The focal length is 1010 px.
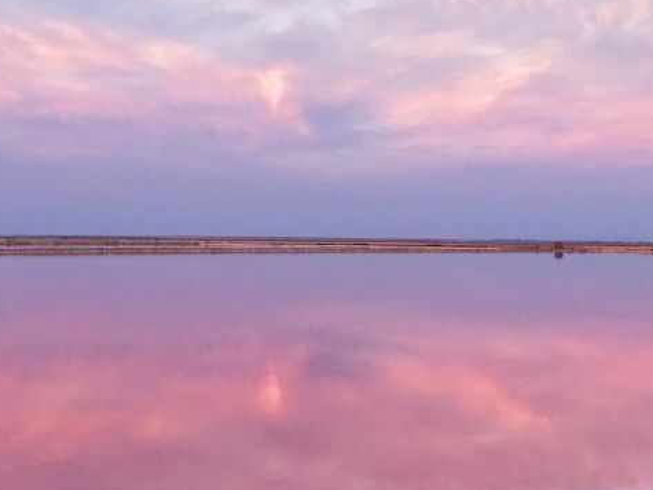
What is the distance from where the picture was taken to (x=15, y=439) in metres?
15.9

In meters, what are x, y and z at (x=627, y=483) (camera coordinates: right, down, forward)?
(4.08, 3.23, 15.04)

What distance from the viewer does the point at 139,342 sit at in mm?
28275

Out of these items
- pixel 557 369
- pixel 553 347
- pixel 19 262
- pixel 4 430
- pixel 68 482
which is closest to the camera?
pixel 68 482

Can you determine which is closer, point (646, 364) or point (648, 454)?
point (648, 454)

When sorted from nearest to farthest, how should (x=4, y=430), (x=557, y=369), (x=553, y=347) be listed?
(x=4, y=430), (x=557, y=369), (x=553, y=347)

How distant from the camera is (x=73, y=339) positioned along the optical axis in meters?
28.3

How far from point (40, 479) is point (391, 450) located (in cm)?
542

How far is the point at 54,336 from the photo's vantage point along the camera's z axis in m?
28.8

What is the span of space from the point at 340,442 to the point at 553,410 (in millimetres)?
5180

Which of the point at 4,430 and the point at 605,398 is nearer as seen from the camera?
the point at 4,430

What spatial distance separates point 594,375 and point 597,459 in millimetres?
8837

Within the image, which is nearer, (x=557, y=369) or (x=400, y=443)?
(x=400, y=443)

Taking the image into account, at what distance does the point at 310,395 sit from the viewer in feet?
68.0

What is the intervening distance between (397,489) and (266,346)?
48.0ft

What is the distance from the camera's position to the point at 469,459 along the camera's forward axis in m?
16.0

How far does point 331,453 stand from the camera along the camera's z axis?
1590 cm

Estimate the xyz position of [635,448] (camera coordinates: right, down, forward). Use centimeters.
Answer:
(485, 317, 1735)

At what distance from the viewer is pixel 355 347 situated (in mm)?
28662

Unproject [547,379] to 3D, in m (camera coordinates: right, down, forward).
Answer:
(4.86, 2.93, 23.96)

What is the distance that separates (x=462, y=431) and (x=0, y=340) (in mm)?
14583

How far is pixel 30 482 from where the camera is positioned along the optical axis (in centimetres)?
1356

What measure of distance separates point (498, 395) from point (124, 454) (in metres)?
8.87
